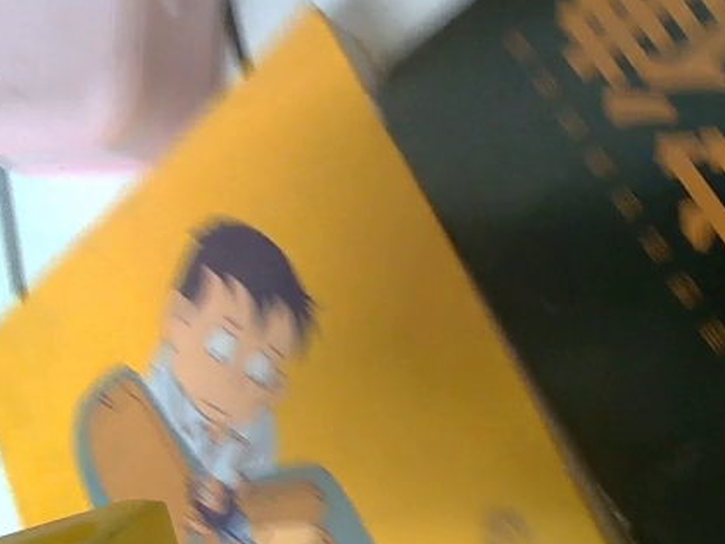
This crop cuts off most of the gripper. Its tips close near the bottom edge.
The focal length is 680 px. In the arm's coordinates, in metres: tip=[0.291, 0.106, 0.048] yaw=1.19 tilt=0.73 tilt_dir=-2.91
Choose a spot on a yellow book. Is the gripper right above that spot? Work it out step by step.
Yellow book: pixel (358, 430)
Going straight down, the gripper lands at: (525, 498)
Offset right in the image ≈ -0.033 m
Offset up in the image ≈ 0.010 m
Image right, in the arm's axes = (cos(yaw), sin(yaw)) = (cos(1.19), sin(1.19)) = (0.372, 0.928)
Image up, in the arm's axes = (-sin(yaw), cos(yaw)) = (-0.928, 0.372)
Move = offset right × image right + offset up × image up = -0.033 × (0.372, 0.928) + 0.010 × (-0.928, 0.372) = (-0.022, -0.027) m
Target = tip + move = (0.291, 0.106) + (-0.022, -0.027) = (0.269, 0.079) m
Distance to move = √((-0.022)² + (-0.027)²) = 0.035 m
Lined up (within 0.02 m)? 0.035 ≥ 0.02, so no
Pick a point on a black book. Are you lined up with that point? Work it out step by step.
Black book: pixel (705, 206)
Going straight down, the gripper lands at: (525, 498)
Offset right in the image ≈ 0.031 m
Offset up in the image ≈ 0.046 m
Image right, in the arm's axes = (cos(yaw), sin(yaw)) = (cos(1.19), sin(1.19)) = (0.372, 0.928)
Image up, in the arm's axes = (-sin(yaw), cos(yaw)) = (-0.928, 0.372)
Move = offset right × image right + offset up × image up = 0.031 × (0.372, 0.928) + 0.046 × (-0.928, 0.372) = (-0.031, 0.046) m
Target = tip + move = (0.291, 0.106) + (-0.031, 0.046) = (0.260, 0.152) m
Distance to move = √((-0.031)² + 0.046²) = 0.055 m
Lined up (within 0.02 m)? 0.055 ≥ 0.02, so no
